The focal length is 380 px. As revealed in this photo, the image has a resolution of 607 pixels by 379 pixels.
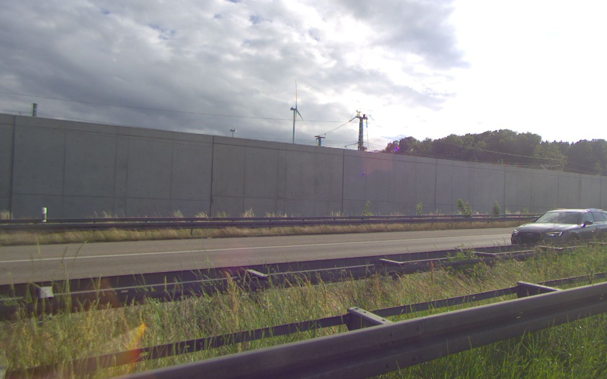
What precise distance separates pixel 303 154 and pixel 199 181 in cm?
766

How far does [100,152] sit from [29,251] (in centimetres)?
1120

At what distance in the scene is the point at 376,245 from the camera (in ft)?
42.6

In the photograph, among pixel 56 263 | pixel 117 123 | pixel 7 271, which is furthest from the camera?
pixel 117 123

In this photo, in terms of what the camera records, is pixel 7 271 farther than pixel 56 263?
No

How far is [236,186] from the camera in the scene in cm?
2529

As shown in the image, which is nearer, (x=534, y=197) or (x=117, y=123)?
(x=117, y=123)

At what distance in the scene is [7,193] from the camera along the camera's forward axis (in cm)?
1993

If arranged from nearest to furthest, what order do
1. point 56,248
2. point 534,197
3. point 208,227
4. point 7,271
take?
point 7,271
point 56,248
point 208,227
point 534,197

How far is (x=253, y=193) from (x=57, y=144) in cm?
1117

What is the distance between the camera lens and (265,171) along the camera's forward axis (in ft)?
85.9

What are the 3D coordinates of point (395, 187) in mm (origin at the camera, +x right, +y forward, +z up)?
(7861, 31458, 112)

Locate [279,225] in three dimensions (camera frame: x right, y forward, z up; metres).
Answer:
(-1.27, 20.12, -1.86)

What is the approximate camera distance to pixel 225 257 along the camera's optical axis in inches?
408

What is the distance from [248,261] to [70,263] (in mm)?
4163

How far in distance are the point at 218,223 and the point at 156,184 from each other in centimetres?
672

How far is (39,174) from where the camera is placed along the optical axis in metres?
20.5

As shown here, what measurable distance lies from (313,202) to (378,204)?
604 cm

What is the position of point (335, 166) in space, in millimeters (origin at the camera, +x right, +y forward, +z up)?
(2514, 28802, 1684)

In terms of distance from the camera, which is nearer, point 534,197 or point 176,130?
point 176,130

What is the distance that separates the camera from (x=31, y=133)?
803 inches

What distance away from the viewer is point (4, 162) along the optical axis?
65.3 ft

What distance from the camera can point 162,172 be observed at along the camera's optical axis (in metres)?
23.2
